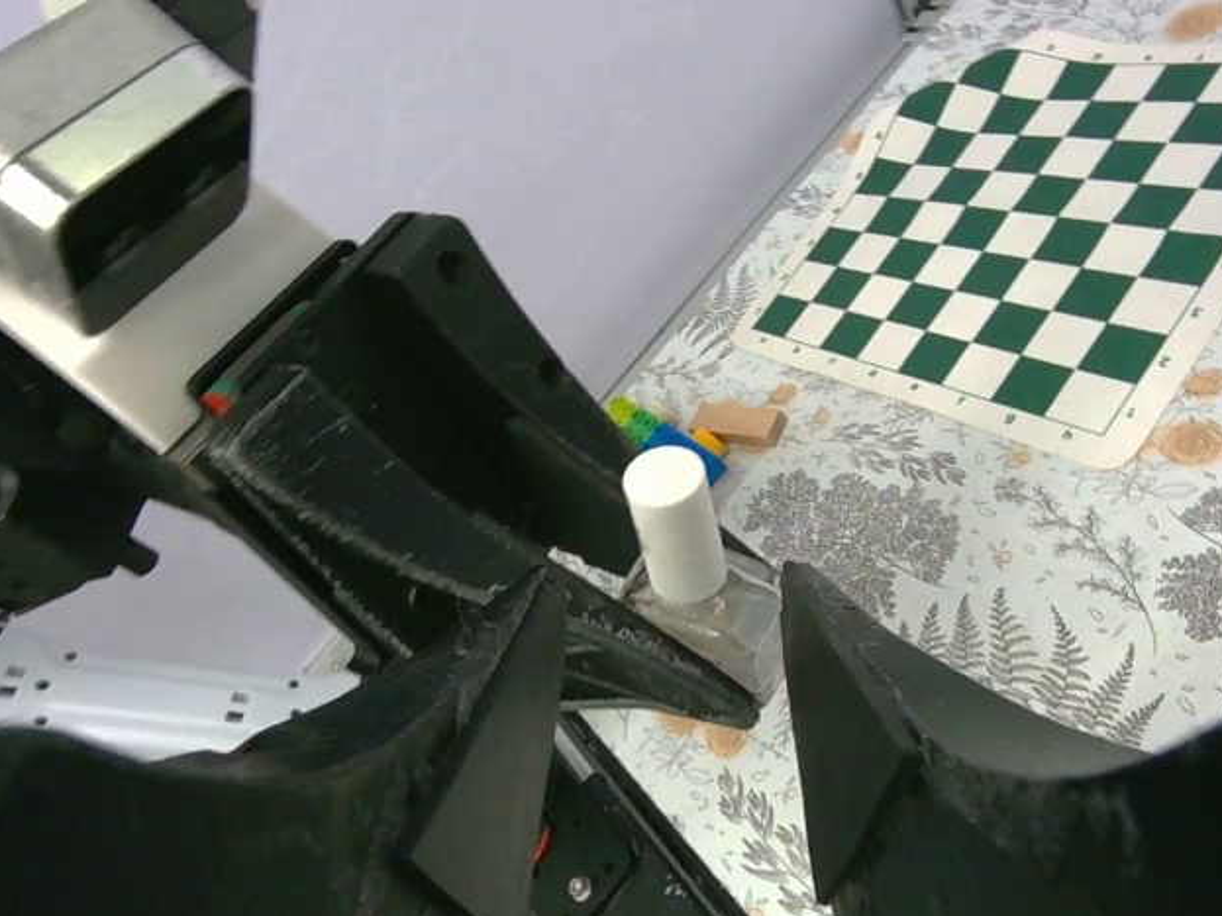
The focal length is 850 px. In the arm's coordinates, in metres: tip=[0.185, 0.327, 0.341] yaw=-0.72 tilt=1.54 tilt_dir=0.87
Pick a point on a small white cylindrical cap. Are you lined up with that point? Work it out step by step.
Small white cylindrical cap: pixel (663, 481)
Where the gripper would land if it went straight down: (1084, 911)
Offset right in the image ≈ 0.003 m
Offset up in the image ≈ 0.018 m
Image right, in the arm's axes = (cos(yaw), sin(yaw)) = (cos(-0.72), sin(-0.72)) = (0.752, -0.659)
Image up, in the arm's axes = (-sin(yaw), cos(yaw)) = (0.659, 0.752)
Move = offset right · image right + offset up · image up = 0.003 · (0.752, -0.659) + 0.018 · (0.659, 0.752) = (0.014, 0.012) m
Target = tip + move = (0.185, 0.327) + (0.014, 0.012) = (0.199, 0.339) m
Distance to move = √(0.014² + 0.012²) = 0.018 m
Lined up (within 0.02 m)? 0.018 < 0.02, so yes
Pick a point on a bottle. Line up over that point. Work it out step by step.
Bottle: pixel (705, 589)
Where the gripper would land if it went straight down: (1084, 911)
Offset right in the image ≈ -0.005 m
Offset up in the image ≈ 0.010 m
Image right, in the arm's axes = (cos(yaw), sin(yaw)) = (cos(-0.72), sin(-0.72)) = (0.752, -0.659)
Image up, in the arm's axes = (-sin(yaw), cos(yaw)) = (0.659, 0.752)
Move = offset right · image right + offset up · image up = -0.005 · (0.752, -0.659) + 0.010 · (0.659, 0.752) = (0.003, 0.011) m
Target = tip + move = (0.185, 0.327) + (0.003, 0.011) = (0.188, 0.338) m
Distance to move = √(0.003² + 0.011²) = 0.011 m
Lined up already (within 0.02 m)? 0.011 < 0.02, so yes
